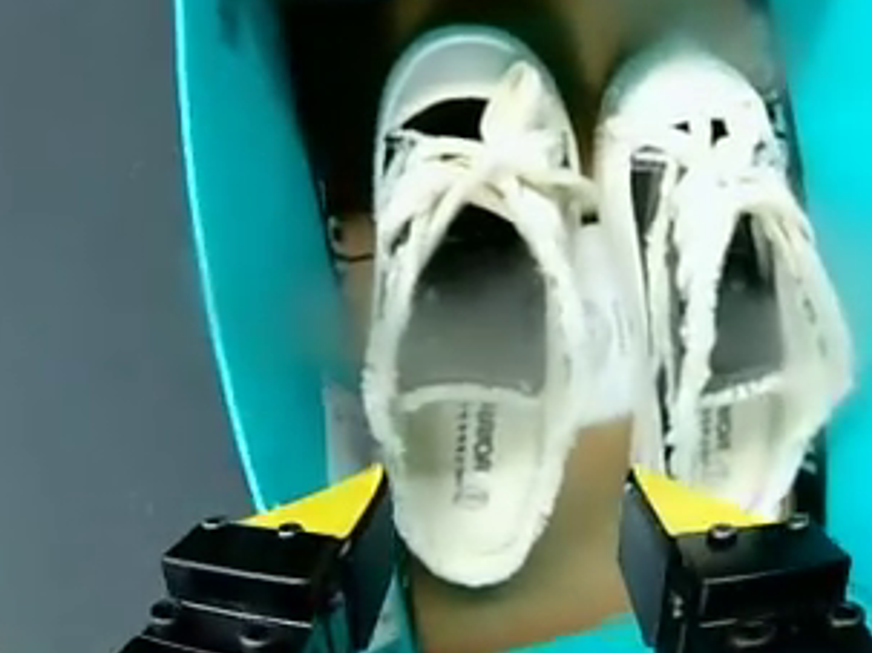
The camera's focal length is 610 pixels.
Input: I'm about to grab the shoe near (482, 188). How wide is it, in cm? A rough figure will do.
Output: 8
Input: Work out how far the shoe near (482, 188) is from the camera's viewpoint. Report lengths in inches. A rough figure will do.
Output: 9
